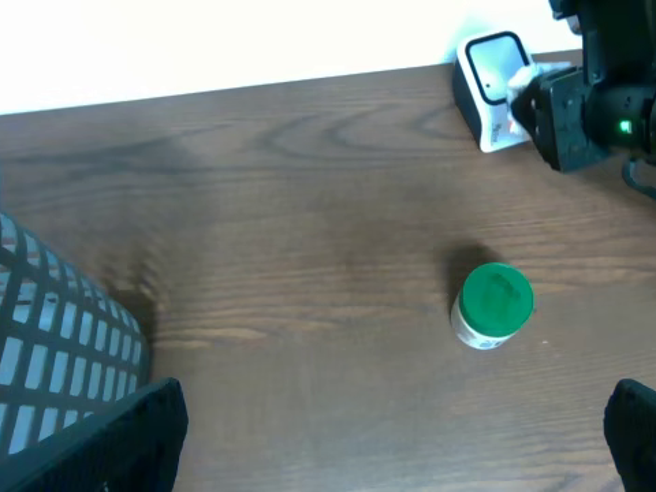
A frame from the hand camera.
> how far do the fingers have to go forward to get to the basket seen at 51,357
15.5 centimeters
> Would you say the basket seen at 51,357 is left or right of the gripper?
left
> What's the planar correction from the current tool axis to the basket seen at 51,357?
left 22.4 centimeters, down 12.0 centimeters
